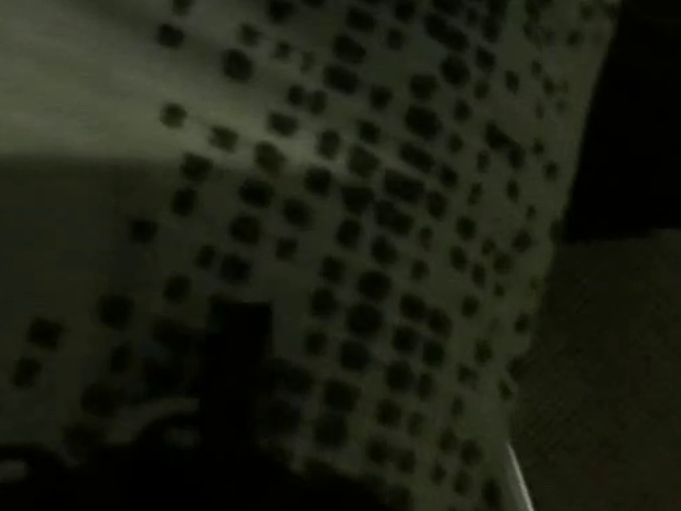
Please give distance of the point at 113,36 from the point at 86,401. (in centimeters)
approximately 5.7 centimeters
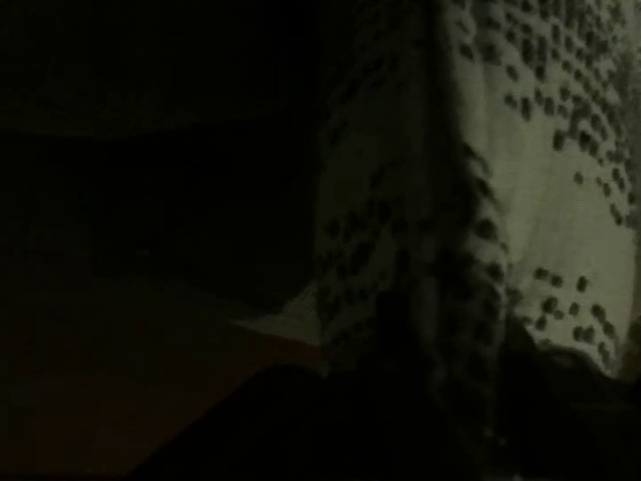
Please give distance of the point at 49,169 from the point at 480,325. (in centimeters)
approximately 28.5 centimeters
